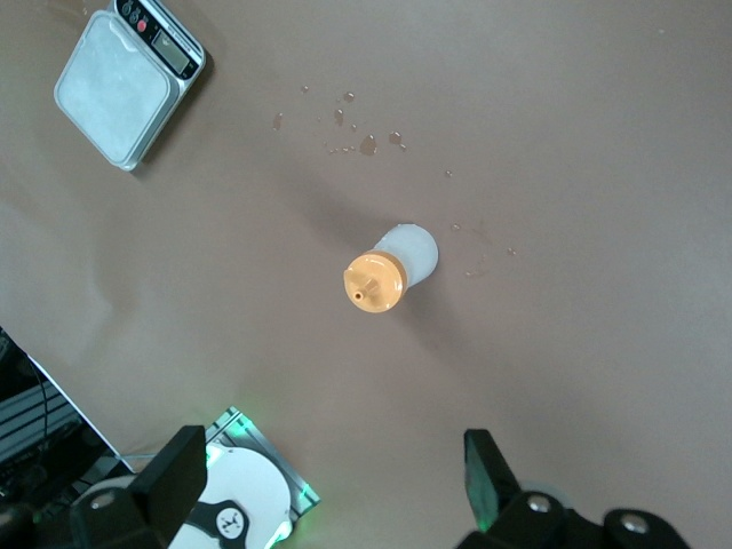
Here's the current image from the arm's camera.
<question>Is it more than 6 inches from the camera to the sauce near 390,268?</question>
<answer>Yes</answer>
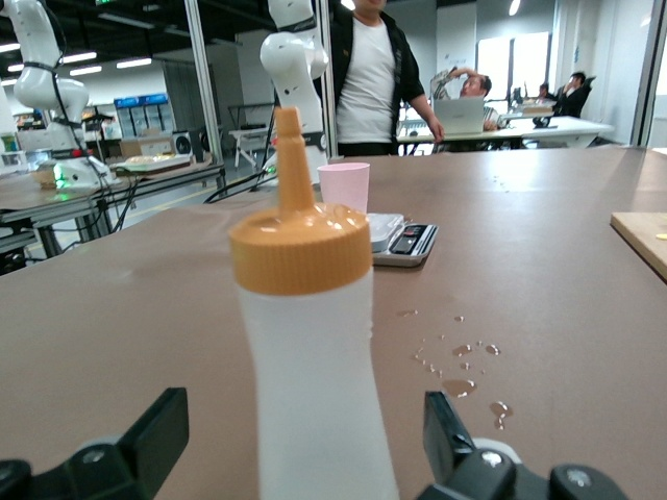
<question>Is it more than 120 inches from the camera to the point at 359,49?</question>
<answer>No</answer>
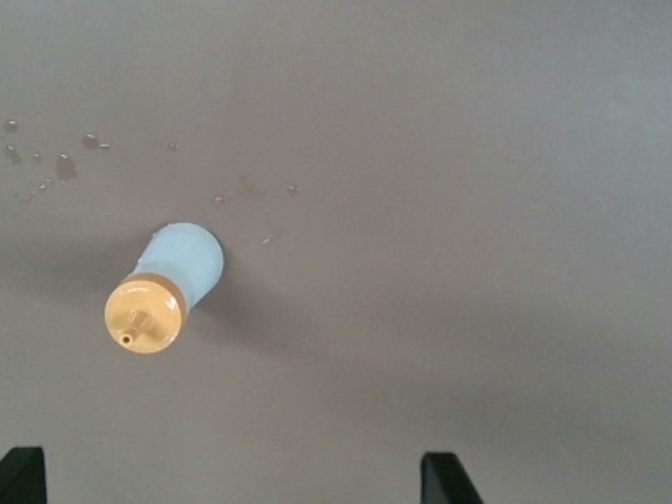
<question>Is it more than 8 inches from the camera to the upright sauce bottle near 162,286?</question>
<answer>Yes</answer>
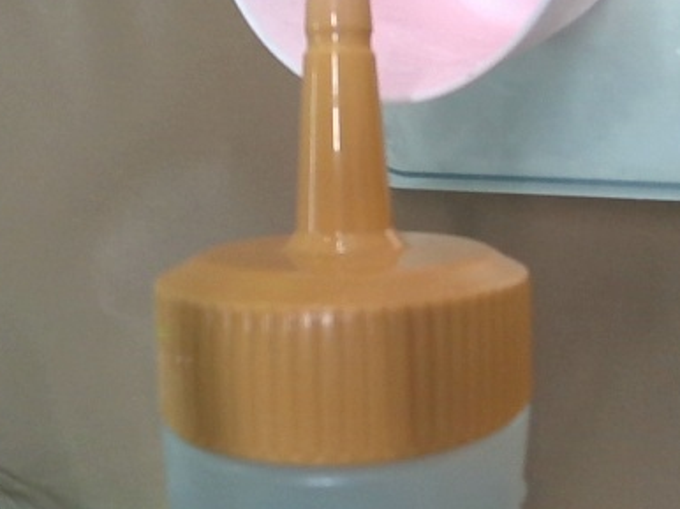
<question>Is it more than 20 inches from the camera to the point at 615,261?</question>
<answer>No</answer>
